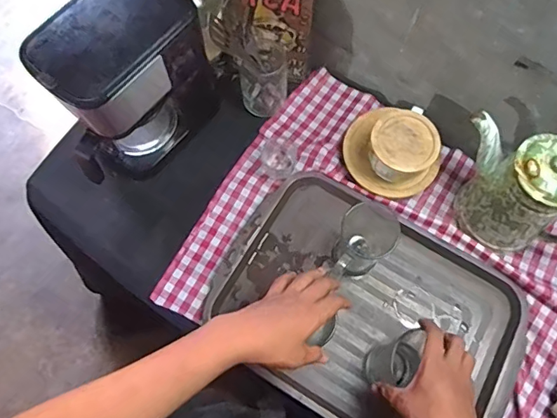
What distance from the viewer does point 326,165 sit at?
0.793 meters

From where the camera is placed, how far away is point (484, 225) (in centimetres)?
72.1

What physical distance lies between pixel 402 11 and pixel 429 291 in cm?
42.0

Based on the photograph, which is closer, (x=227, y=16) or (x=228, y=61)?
(x=227, y=16)

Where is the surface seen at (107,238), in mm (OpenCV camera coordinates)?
(-256, 42, 750)

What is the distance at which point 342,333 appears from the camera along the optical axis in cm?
71.9

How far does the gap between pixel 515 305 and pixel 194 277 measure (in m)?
0.483

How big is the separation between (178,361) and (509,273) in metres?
0.512

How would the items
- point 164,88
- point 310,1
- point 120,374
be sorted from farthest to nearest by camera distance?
1. point 310,1
2. point 164,88
3. point 120,374

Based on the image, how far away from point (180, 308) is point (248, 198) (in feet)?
0.642

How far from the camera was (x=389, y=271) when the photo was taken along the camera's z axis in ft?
2.491

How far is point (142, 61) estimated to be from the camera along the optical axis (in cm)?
58.0

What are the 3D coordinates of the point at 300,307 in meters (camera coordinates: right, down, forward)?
(0.025, 0.105, 0.537)

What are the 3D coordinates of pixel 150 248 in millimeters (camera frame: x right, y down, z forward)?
(-192, 57, 754)

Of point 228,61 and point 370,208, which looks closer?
point 370,208

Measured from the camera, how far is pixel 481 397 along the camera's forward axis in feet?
2.269

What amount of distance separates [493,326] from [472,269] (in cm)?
8.6

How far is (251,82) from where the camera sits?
816mm

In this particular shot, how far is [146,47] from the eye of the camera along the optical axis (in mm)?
586

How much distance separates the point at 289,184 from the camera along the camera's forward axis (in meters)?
0.788

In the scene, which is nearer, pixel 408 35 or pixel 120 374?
pixel 120 374

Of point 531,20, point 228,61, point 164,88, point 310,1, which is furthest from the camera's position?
point 228,61

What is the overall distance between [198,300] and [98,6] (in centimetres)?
42.6
